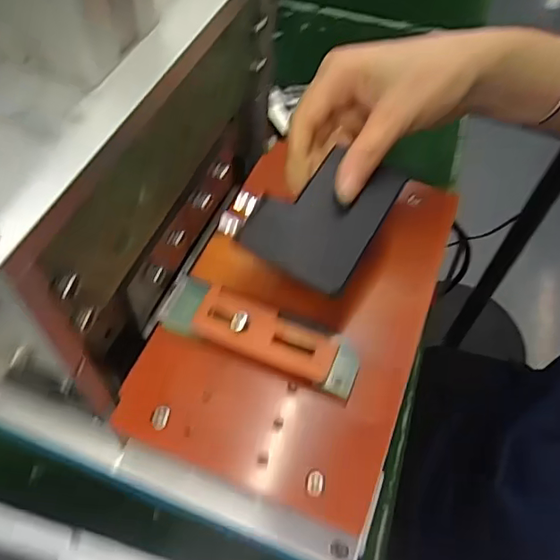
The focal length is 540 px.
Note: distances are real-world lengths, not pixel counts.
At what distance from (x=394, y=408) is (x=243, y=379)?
82 millimetres

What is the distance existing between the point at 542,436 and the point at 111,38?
0.28 m

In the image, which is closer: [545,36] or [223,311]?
[223,311]

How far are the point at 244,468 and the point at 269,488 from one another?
1.6 centimetres

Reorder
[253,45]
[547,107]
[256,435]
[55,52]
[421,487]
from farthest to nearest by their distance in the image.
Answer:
1. [421,487]
2. [547,107]
3. [253,45]
4. [256,435]
5. [55,52]

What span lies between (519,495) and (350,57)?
25.0cm

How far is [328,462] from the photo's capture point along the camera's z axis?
274 mm

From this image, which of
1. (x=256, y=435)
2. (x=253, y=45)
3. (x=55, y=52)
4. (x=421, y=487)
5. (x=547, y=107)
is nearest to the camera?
(x=55, y=52)

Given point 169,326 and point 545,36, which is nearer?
point 169,326

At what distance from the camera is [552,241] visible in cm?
90.2

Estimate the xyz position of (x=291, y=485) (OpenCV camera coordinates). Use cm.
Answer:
(0.6, 10.2, 26.9)

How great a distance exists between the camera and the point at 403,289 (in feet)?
1.10

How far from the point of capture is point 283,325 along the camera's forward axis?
29.9 cm

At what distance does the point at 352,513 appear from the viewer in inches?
10.37

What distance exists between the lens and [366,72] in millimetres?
298

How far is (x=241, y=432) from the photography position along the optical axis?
28.0cm

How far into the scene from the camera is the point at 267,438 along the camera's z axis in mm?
279

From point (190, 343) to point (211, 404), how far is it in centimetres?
3.5

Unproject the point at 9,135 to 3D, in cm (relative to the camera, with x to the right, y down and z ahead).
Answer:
(-9.9, -5.3, 19.8)

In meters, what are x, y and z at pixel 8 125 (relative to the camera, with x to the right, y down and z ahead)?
(-0.100, -0.057, 0.200)

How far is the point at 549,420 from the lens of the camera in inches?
11.36

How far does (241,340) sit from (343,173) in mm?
106
